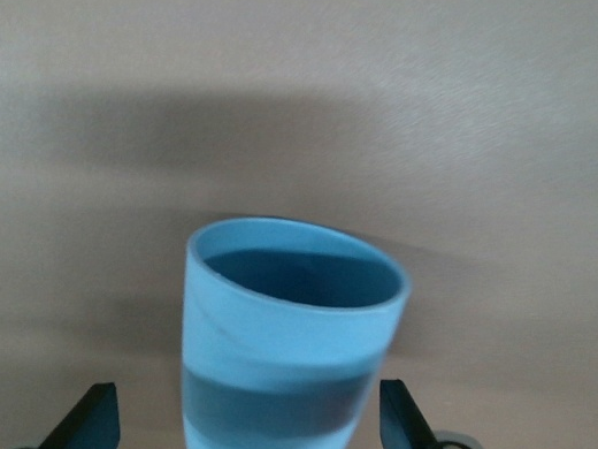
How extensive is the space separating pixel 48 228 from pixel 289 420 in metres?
0.140

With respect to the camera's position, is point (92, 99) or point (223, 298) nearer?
point (223, 298)

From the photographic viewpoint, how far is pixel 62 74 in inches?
7.16

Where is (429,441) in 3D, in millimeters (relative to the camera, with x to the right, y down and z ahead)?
(33, 55, 114)

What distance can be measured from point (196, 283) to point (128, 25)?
112mm

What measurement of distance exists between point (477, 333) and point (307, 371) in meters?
0.102

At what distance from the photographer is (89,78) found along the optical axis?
18.2 cm

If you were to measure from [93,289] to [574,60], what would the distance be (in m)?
0.223

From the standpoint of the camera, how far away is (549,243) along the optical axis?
189mm

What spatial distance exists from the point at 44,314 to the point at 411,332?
0.568 feet

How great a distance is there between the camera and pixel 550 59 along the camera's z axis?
17.3cm

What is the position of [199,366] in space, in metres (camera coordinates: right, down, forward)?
(-0.033, 0.046, 0.144)

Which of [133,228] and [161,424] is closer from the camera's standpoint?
[133,228]

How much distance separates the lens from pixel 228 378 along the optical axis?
5.38 inches

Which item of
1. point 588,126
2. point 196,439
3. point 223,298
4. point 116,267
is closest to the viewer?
point 223,298

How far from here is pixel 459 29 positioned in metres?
0.172

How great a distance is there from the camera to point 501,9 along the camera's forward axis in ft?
0.557

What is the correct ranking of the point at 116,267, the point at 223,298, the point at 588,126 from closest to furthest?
the point at 223,298 < the point at 588,126 < the point at 116,267

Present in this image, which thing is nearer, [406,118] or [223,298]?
[223,298]

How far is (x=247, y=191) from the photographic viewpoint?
0.623 feet

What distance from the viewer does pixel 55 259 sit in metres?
0.201

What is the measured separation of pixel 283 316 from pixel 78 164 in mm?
124

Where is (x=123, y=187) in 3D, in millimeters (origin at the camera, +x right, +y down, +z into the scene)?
(-77, -16, 192)
